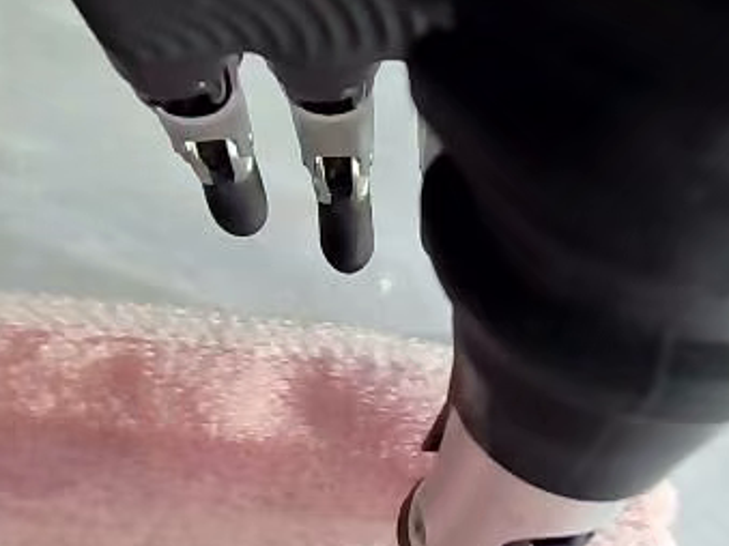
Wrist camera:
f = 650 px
nearer item, the point at column 444, row 534 vs the point at column 50, row 489: The point at column 444, row 534
sensor-to-point at column 687, row 291 distance: 6 centimetres
camera-to-point at column 162, row 407 distance: 15 centimetres
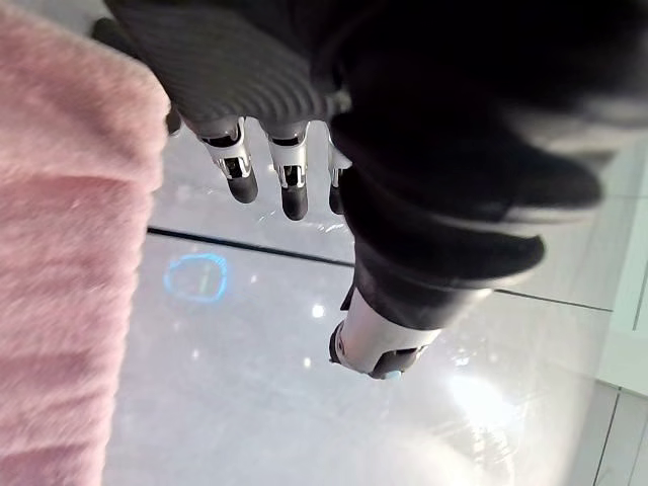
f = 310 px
nearer item, the point at column 13, row 296 vs the point at column 527, row 257: The point at column 527, row 257
sensor-to-point at column 370, row 367 distance: 13 centimetres
camera-to-point at column 32, row 306 distance: 15 centimetres
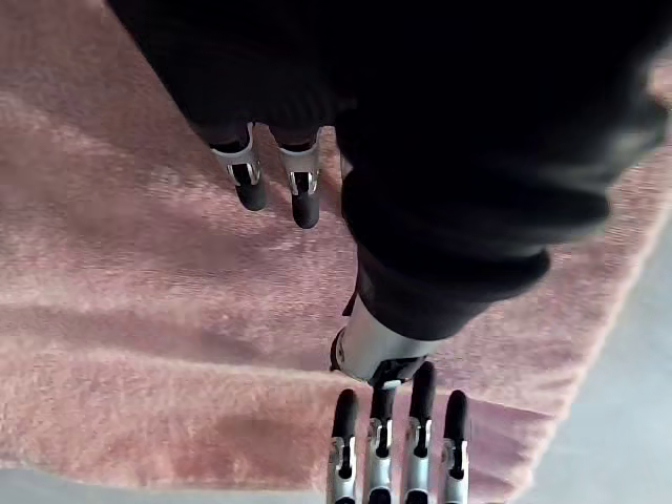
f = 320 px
sensor-to-point at column 255, row 77 distance: 7 centimetres
camera-to-point at column 176, row 55 distance: 7 centimetres
